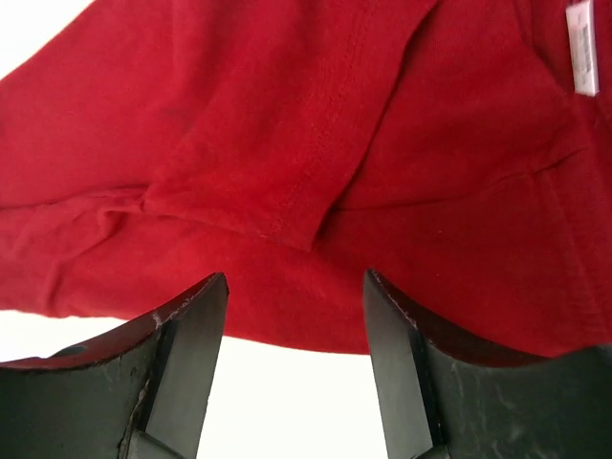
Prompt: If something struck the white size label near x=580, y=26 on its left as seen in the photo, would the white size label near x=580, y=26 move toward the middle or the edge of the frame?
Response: the edge

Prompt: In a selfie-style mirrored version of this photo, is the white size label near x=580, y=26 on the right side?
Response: no

